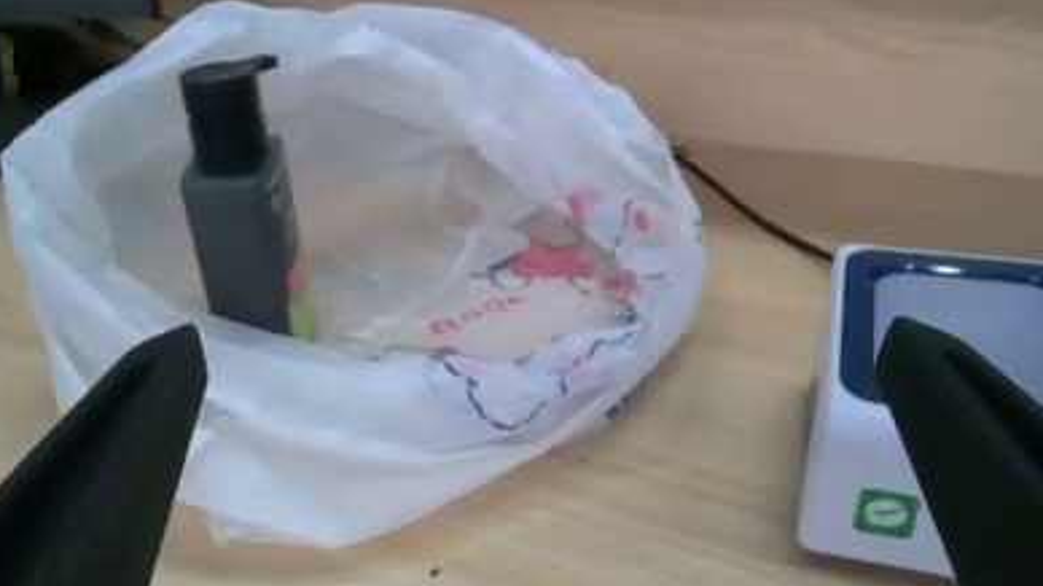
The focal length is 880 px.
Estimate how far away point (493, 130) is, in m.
0.495
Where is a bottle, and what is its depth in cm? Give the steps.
Position in the image: (237, 200)
Opposite edges: (187, 212), (291, 197)
Apparent span = sqrt((291 - 187)**2 + (212 - 197)**2) = 105 px
Physical span ~ 4.4 cm
Distance from the camera = focal length * physical span / apparent span = 880 * 4.4 / 105 = 36.9 cm
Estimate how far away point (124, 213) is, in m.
0.384
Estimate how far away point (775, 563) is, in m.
0.312
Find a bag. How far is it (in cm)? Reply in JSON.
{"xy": [495, 202], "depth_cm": 52.8}
